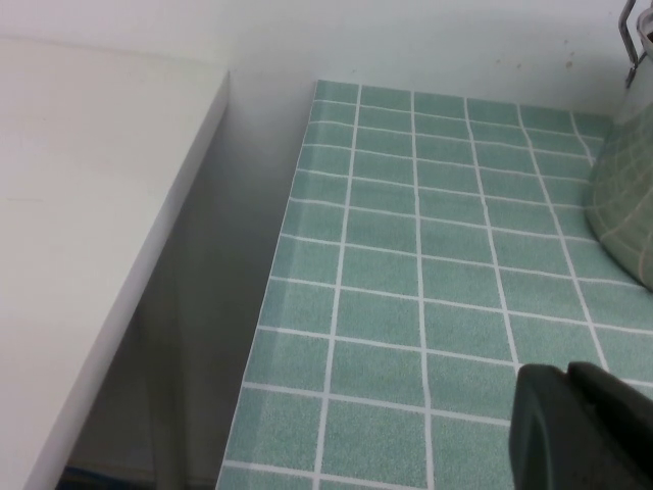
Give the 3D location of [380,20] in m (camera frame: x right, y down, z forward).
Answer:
(0.049, -0.207, 0.541)

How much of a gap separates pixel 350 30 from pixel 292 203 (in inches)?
8.41

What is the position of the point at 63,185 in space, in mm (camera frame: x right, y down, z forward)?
(-173, -49, 416)

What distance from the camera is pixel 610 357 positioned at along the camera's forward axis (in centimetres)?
33.8

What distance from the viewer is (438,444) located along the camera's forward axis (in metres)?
0.285

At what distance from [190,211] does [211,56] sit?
179mm

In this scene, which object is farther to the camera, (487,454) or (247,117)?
(247,117)

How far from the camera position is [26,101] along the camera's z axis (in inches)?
19.36

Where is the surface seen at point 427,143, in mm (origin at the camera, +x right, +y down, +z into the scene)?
(84, -94, 502)

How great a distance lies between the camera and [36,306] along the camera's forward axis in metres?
0.331

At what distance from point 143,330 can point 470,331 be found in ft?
1.473

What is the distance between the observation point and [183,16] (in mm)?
554

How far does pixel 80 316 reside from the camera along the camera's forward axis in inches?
12.97

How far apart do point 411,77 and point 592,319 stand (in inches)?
11.82

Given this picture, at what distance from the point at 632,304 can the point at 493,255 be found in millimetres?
85

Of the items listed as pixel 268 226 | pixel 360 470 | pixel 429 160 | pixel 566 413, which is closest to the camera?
pixel 566 413

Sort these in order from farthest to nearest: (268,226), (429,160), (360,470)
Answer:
(268,226) > (429,160) > (360,470)

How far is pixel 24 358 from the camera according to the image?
304 mm

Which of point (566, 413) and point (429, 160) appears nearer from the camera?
point (566, 413)

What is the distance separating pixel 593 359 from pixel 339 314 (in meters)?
0.138

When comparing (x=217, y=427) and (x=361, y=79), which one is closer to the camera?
(x=361, y=79)

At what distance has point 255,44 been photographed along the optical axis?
563 millimetres

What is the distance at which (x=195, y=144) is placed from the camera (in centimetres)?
48.8
